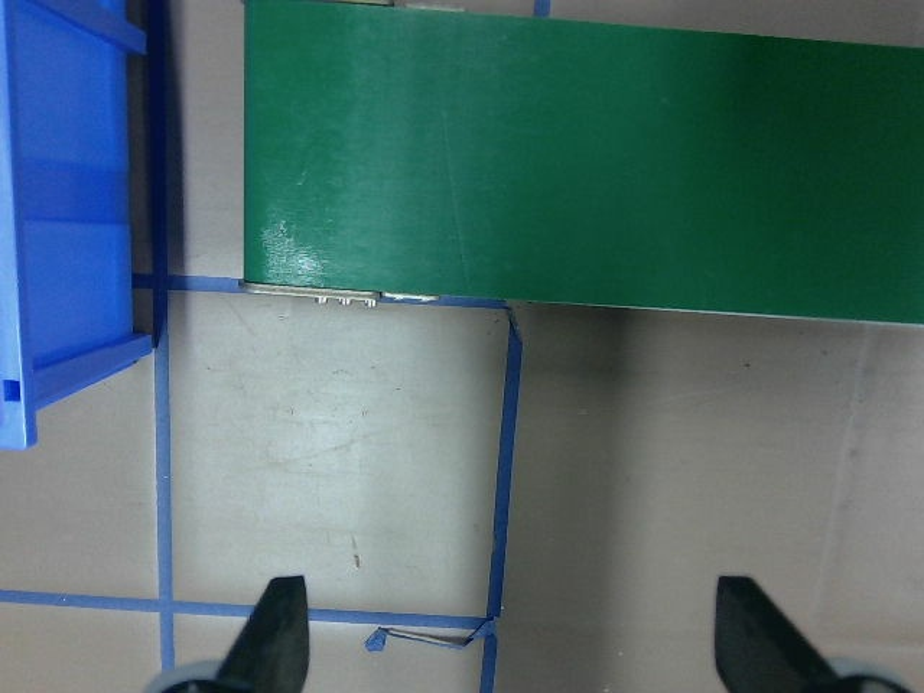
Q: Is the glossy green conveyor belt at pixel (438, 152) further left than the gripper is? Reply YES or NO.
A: YES
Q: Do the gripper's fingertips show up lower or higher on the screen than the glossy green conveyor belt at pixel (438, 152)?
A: lower
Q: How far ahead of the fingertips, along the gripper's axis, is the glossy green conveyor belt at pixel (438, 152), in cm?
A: 22.7 centimeters
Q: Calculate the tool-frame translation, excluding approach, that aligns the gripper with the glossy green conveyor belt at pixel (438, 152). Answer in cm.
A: 2.9 centimeters left and 14.2 centimeters up
